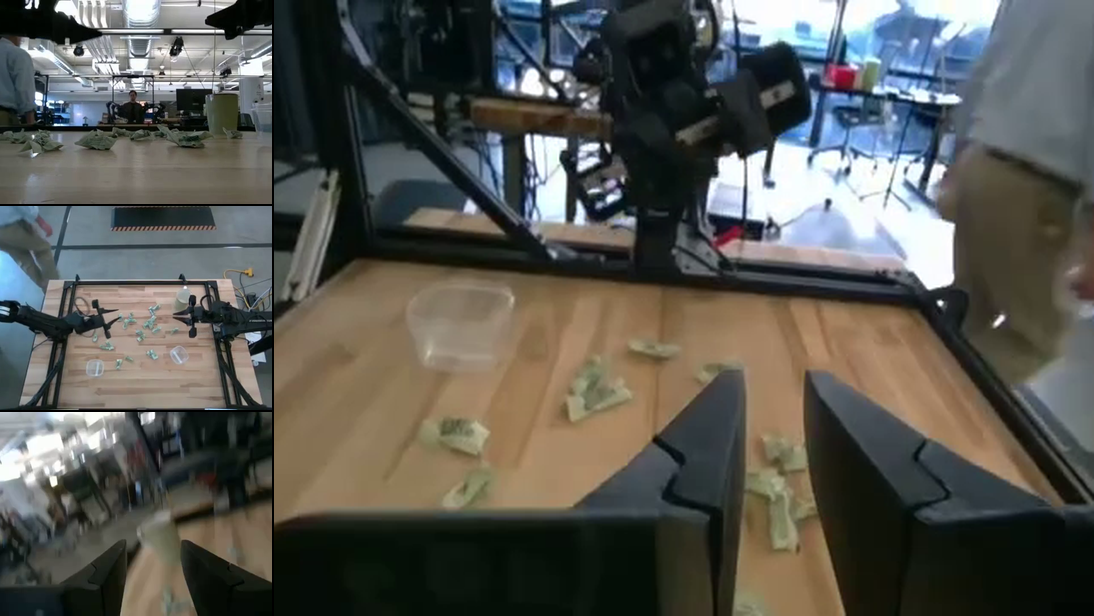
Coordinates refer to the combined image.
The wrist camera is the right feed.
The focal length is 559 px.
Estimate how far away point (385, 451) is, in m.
0.413
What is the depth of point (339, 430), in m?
0.425
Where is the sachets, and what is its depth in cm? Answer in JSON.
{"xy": [592, 392], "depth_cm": 50.2}
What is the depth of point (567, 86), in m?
1.647
